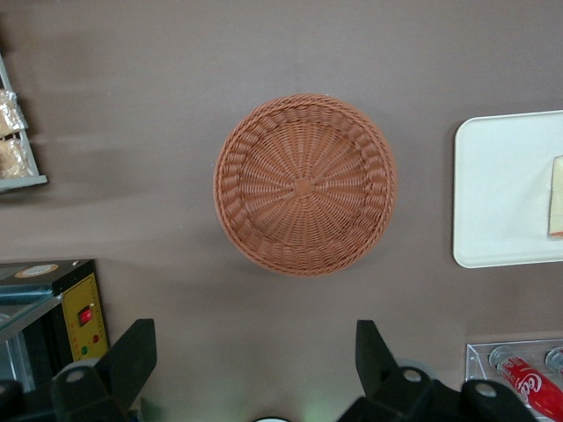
> Which object, the point at 108,367 or the point at 470,99, has more distance to the camera? Tell me briefly.
The point at 470,99 is further away.
> How far is the point at 470,99 from the point at 149,31 (centimeters)? Round it. Tell me briefly.
About 54 centimeters.
> Looking at this photo, what's the depth of the point at 245,69 (centimeters)? Round it. Tell me briefly.
It's roughly 56 centimeters from the lens.
> distance camera the point at 149,31
Use centimeters. Round it. Tell me briefly.
Roughly 55 centimeters from the viewpoint.
> Give the 3D distance separating the point at 245,69 and the point at 215,217. Use centimeters. Round it. Tell me briefly.
Approximately 26 centimeters.
> Camera-to-point at 215,217 range (centimeters)? Round it. Tell me briefly.
It's 61 centimeters away.
